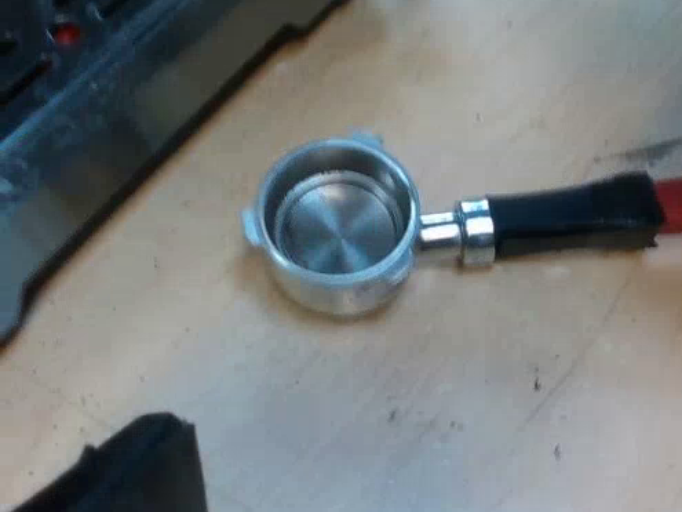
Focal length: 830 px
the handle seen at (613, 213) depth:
33.5cm.
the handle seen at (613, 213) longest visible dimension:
7.0cm.
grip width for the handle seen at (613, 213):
2.5cm.
